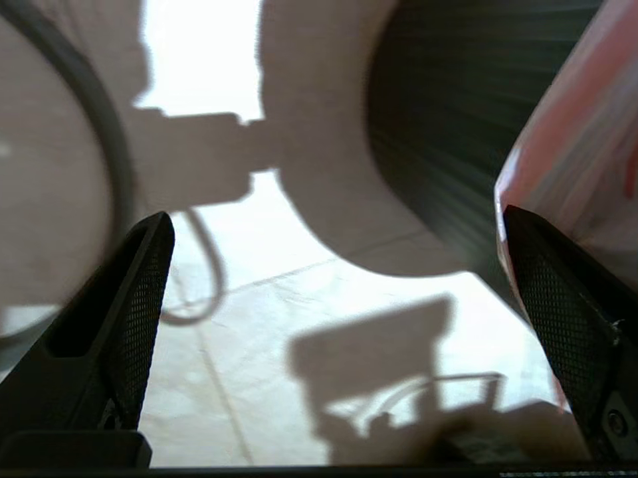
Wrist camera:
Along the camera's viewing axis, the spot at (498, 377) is 468 mm out.
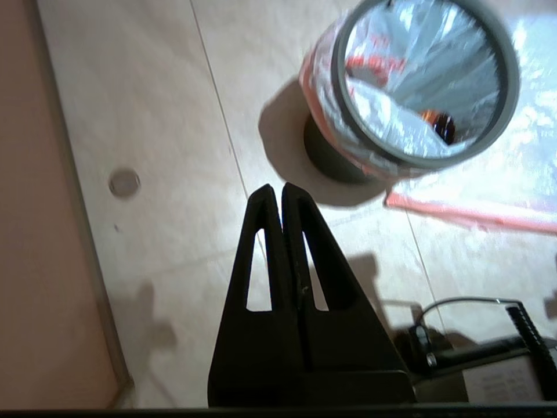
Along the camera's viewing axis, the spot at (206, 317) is 684 mm out.
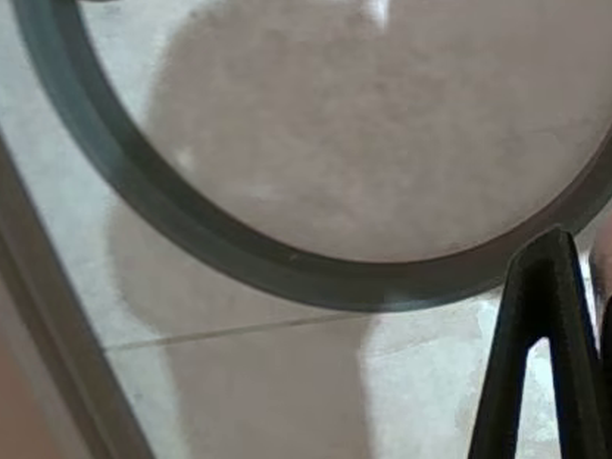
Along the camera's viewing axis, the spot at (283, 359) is 465 mm out.
